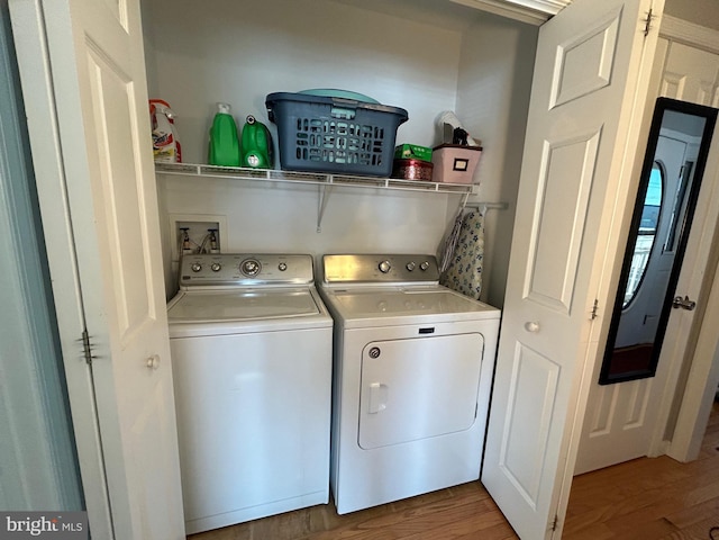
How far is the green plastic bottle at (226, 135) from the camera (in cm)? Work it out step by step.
Edge pixels: (224, 103), (224, 166)
Physical size ≈ 31.9 cm
Apparent size = 166 - 103 = 63 px
Focal length ≈ 310 px
Depth = focal length × physical size / apparent size = 310 × 31.9 / 63 = 157.0 cm
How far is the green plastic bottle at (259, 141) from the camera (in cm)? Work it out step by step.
Edge pixels: (251, 114), (251, 167)
Physical size ≈ 27.3 cm
Apparent size = 167 - 114 = 53 px
Depth = focal length × physical size / apparent size = 310 × 27.3 / 53 = 159.7 cm
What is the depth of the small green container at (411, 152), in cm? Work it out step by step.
Edge pixels: (395, 150), (432, 154)
Physical size ≈ 21.7 cm
Apparent size = √((432 - 395)² + (154 - 150)²) = 37 px
Depth = focal length × physical size / apparent size = 310 × 21.7 / 37 = 181.8 cm
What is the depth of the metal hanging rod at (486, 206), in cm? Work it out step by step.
Edge pixels: (464, 206), (508, 206)
Physical size ≈ 26.1 cm
Apparent size = 508 - 464 = 44 px
Depth = focal length × physical size / apparent size = 310 × 26.1 / 44 = 183.9 cm
